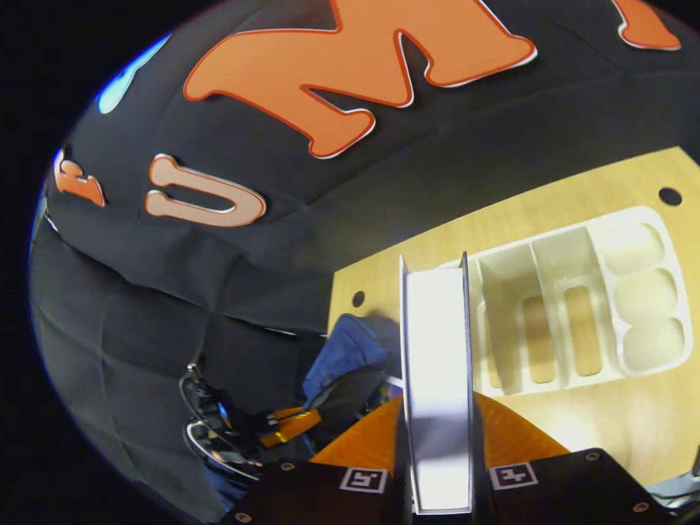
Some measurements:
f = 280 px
Q: Which is the more distant of the surface at x=441, y=94 and the surface at x=332, y=239?
A: the surface at x=332, y=239
Q: quick q: the surface at x=349, y=195 under 29 centimetres from the cam?
A: no
Q: depth from camera for the surface at x=652, y=383
(Unit: cm) Roughly is fine. Write numbers in words.
A: nineteen centimetres
